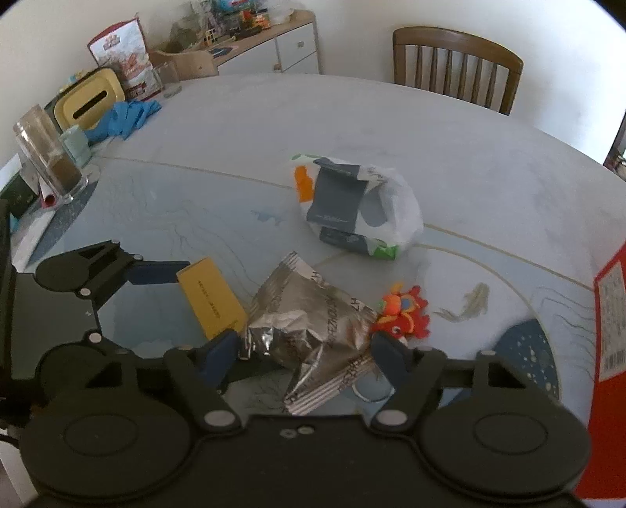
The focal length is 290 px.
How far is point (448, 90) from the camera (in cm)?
80.5
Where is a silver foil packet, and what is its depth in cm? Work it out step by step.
Position in the image: (303, 321)
Edge pixels: (253, 298), (355, 380)
Apparent size = √((355 − 253)² + (380 − 298)²) = 131 px
Real size ≈ 7.7 cm
Distance from the camera = focal length × real size ÷ apparent size = 290 × 7.7 ÷ 131 = 17.0 cm
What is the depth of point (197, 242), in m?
0.260
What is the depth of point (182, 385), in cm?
6.8
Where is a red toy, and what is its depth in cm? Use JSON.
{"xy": [401, 318], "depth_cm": 17.9}
